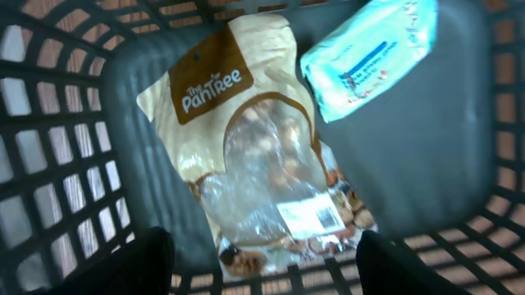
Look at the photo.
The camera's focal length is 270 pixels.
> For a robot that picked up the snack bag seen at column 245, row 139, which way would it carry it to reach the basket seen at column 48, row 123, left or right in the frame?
left
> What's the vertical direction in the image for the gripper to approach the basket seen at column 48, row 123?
up
